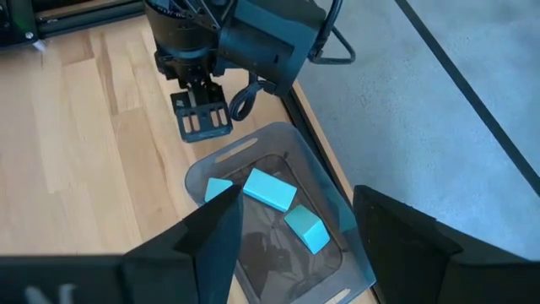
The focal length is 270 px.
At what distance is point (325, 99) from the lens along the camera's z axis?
1362mm

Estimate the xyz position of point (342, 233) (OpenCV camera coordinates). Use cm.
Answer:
(9.8, 10.6, 35.8)

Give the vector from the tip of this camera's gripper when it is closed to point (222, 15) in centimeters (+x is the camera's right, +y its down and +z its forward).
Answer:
(-4.2, -11.1, 7.3)

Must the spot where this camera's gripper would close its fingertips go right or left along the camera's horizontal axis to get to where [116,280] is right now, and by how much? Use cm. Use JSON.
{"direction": "left", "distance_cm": 3.1}

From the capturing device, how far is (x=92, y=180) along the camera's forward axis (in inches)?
14.15

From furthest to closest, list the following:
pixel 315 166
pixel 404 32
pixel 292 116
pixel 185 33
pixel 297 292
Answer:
pixel 404 32 > pixel 292 116 > pixel 315 166 > pixel 297 292 > pixel 185 33

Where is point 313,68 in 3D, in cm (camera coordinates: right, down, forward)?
(23.2, -44.0, 141.9)

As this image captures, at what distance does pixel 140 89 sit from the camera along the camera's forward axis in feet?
1.34

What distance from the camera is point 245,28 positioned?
19.1cm

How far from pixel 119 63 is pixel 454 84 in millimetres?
1634

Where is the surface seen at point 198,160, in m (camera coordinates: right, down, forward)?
(-0.098, 0.010, 0.380)

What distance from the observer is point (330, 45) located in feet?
4.83

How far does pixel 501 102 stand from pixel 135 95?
1791mm

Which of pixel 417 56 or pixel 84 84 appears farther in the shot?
pixel 417 56

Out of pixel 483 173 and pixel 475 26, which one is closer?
pixel 483 173

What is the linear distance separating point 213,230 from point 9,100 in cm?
48.6

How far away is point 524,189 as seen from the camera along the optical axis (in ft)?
4.22

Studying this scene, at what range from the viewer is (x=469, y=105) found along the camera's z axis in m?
1.42

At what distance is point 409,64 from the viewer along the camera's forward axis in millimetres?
1479

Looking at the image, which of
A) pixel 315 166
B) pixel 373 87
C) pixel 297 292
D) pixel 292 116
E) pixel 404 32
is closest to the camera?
pixel 297 292

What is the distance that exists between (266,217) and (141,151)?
7.71 inches

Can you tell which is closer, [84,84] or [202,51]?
[202,51]

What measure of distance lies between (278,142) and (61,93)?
327 mm

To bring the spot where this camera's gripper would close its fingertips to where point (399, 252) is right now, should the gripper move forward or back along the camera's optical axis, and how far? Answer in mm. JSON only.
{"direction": "back", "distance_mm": 37}

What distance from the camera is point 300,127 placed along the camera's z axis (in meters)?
0.41

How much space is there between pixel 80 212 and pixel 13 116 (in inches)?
6.98

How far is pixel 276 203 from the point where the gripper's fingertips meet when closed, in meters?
0.23
